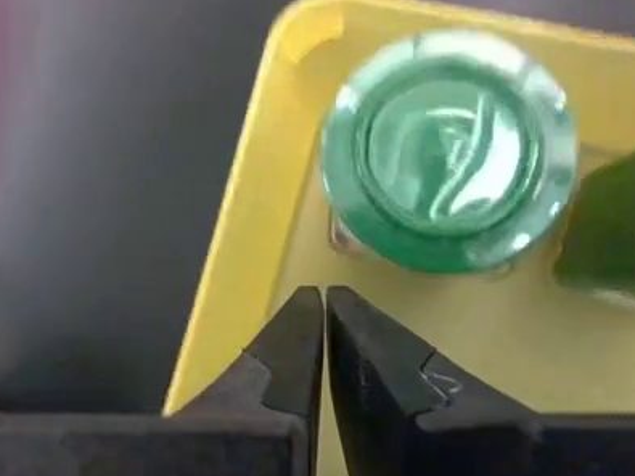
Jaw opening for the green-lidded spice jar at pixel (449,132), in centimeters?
4.4 cm
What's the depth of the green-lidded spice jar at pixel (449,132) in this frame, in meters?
0.092 m
